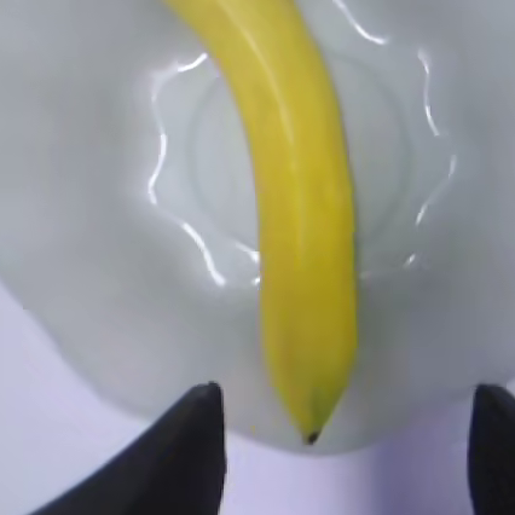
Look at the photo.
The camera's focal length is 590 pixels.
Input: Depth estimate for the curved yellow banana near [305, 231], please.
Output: roughly 20.5 centimeters
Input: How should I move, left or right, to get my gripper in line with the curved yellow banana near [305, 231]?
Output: left
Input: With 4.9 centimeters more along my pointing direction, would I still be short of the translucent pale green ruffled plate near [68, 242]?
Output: yes
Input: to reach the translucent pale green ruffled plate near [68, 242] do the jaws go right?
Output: no
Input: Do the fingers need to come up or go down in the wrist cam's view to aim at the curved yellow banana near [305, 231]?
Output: up
